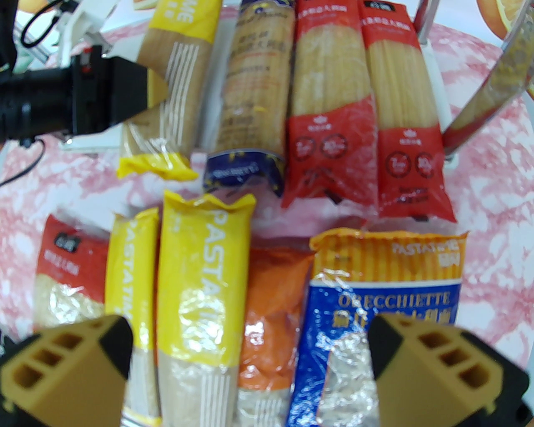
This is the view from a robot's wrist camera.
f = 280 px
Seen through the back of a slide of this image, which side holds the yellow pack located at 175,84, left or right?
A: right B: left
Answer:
A
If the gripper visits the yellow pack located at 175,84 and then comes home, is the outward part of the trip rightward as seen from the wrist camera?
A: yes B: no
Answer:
B
